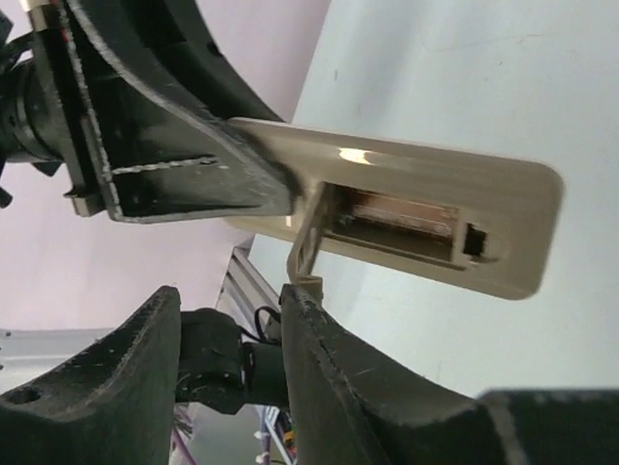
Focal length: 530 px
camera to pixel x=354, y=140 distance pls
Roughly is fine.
It's about 0.19 m away.
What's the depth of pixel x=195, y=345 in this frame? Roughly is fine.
Maybe 0.48 m.
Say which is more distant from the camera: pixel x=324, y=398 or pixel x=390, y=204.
Probably pixel x=390, y=204.
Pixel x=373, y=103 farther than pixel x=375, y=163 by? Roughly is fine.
Roughly 0.38 m farther from the camera.
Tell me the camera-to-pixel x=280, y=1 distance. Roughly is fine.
Looks like 0.75 m.
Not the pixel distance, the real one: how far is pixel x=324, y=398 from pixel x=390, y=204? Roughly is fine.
Best guess: 0.12 m.
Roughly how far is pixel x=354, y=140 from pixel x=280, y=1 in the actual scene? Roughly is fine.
I'd say 0.63 m.
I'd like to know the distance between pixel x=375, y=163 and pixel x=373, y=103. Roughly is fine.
Approximately 0.40 m.
